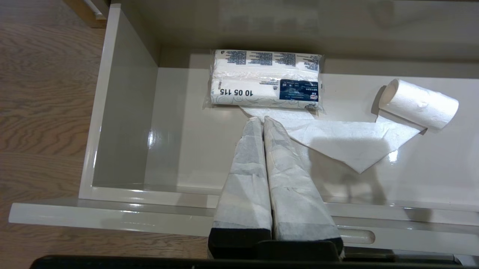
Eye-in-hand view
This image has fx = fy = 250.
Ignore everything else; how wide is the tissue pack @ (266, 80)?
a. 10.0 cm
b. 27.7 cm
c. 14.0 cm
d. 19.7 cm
a
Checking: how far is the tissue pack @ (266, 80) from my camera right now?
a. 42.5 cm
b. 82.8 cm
a
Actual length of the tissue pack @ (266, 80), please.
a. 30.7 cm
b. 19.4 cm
b
